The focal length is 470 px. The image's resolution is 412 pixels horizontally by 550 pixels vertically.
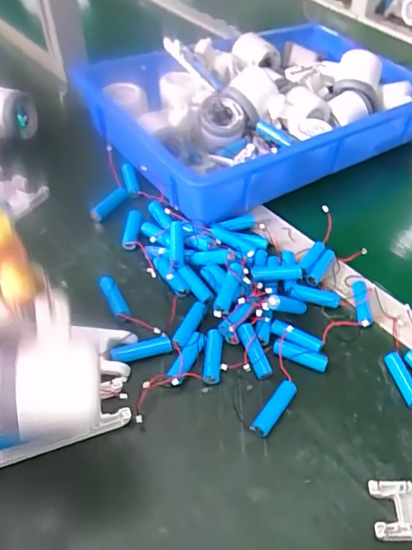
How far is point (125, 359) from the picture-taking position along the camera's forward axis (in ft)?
1.37

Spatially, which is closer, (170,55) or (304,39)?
(170,55)

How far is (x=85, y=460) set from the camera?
0.36 m

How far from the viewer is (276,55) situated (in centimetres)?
67.9

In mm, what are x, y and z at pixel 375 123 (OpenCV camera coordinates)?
(209, -182, 553)

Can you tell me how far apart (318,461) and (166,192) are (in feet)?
1.13

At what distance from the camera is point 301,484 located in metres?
0.34

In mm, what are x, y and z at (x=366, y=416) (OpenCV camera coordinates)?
(138, 121, 372)

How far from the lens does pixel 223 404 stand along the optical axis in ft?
1.29

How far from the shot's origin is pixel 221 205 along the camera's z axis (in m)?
0.51

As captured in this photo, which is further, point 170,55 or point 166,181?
point 170,55

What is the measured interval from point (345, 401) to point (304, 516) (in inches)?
4.15

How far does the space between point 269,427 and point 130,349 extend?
13.8 cm

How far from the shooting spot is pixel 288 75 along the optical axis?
26.04 inches

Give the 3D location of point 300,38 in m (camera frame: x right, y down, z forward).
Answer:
(0.157, -0.370, 0.753)

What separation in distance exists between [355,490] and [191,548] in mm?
126

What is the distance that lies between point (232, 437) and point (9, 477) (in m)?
0.16

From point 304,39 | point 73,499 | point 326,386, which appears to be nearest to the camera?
point 73,499

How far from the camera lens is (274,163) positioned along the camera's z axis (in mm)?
501

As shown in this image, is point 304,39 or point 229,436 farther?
point 304,39

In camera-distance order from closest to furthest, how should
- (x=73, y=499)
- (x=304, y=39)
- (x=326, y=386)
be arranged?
(x=73, y=499), (x=326, y=386), (x=304, y=39)

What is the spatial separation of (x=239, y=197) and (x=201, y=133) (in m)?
0.13

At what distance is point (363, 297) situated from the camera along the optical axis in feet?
1.39
